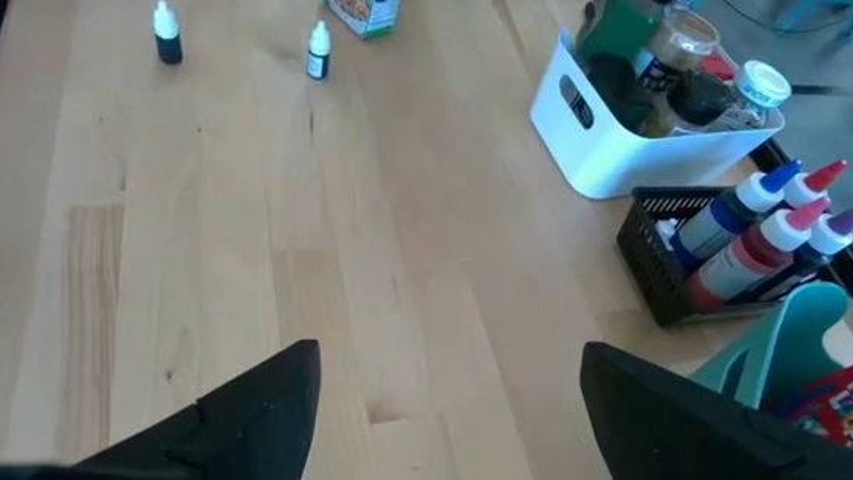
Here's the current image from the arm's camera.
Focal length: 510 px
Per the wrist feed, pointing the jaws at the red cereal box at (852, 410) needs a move down.
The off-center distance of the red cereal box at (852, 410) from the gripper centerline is 0.235 m right.
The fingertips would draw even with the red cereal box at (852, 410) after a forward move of 0.138 m.
